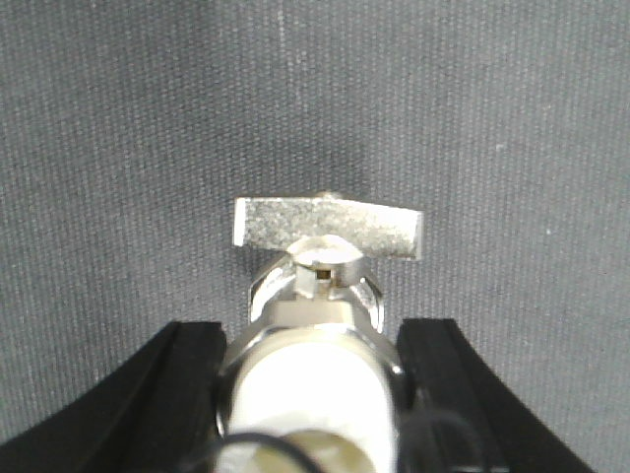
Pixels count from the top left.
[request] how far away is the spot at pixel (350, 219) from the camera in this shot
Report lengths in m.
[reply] 0.122
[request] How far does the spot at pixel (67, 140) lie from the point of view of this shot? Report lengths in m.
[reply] 0.171
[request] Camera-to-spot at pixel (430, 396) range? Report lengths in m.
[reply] 0.080
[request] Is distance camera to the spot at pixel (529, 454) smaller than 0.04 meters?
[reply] No.
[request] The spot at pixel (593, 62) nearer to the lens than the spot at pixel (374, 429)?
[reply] No.
